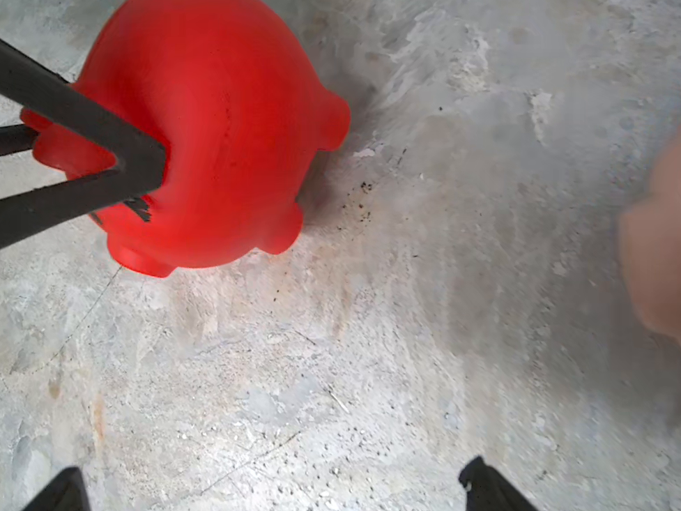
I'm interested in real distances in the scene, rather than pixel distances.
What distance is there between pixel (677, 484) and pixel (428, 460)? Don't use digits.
nine centimetres
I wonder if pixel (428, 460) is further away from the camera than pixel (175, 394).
no
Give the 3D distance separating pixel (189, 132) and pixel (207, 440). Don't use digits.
sixteen centimetres
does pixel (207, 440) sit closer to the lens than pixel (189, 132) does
no
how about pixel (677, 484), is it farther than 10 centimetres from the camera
yes
